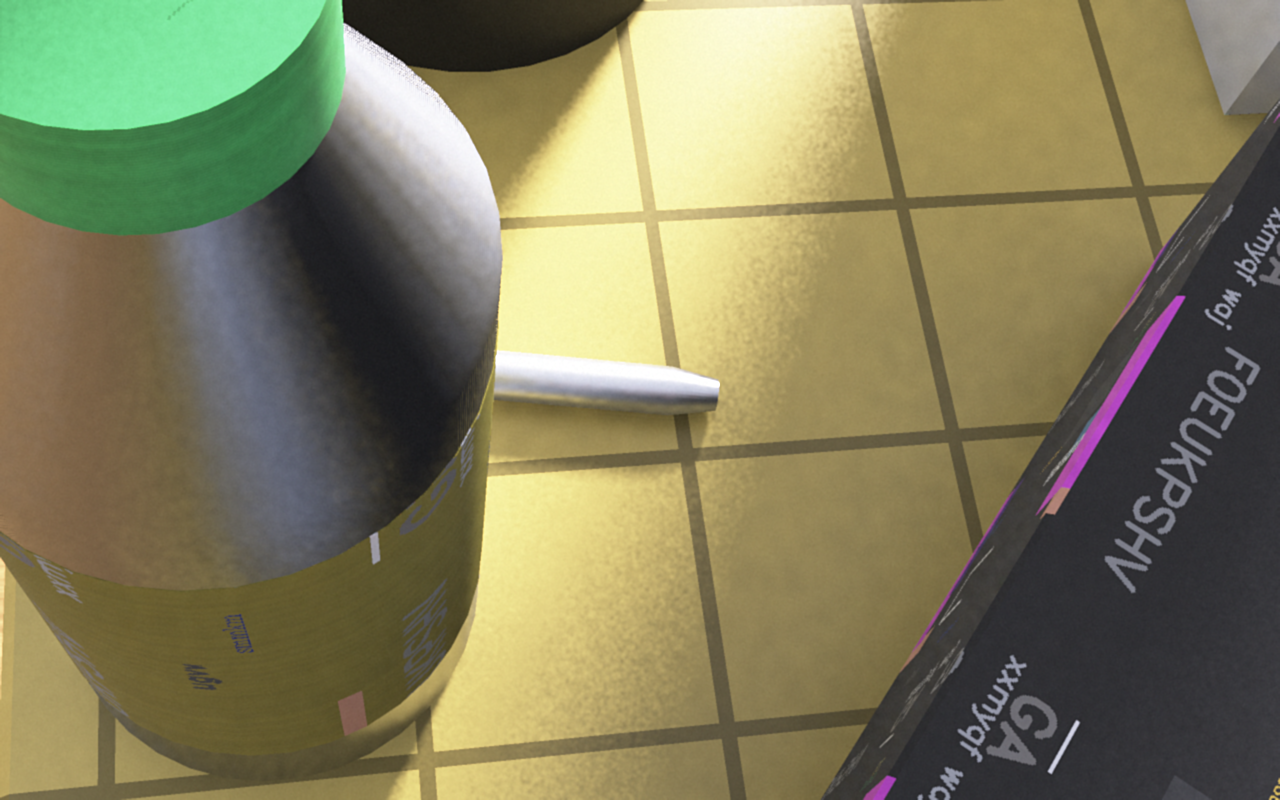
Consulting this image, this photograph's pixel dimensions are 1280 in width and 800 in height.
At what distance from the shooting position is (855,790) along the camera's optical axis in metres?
0.18

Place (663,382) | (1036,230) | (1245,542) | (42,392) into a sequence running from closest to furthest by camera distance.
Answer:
(42,392), (1245,542), (663,382), (1036,230)

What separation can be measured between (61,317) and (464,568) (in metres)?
0.08

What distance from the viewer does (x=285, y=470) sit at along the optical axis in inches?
5.29

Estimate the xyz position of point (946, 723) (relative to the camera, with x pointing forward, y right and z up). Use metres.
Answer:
(0.164, 0.031, -0.032)

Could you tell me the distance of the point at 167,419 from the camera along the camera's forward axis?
12.8 cm

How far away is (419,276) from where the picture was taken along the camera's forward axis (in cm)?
13.7

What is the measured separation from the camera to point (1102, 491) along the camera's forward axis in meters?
0.18

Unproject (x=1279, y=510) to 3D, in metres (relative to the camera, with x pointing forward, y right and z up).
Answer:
(0.178, 0.069, -0.012)

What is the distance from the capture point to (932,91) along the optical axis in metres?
0.28

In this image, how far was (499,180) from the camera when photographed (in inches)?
10.25

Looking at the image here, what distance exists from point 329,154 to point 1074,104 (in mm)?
185

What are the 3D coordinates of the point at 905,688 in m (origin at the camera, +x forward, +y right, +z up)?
(0.205, 0.033, -0.036)

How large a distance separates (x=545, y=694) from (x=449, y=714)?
0.044 ft

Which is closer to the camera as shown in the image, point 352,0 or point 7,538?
point 7,538

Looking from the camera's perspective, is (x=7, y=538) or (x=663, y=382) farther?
(x=663, y=382)

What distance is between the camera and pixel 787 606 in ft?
0.77

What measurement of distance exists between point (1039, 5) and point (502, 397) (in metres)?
0.12

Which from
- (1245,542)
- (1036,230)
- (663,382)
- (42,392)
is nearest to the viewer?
(42,392)

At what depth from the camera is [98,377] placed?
0.13m

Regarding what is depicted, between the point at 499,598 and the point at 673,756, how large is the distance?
3.3 centimetres

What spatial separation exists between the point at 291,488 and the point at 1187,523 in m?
0.10
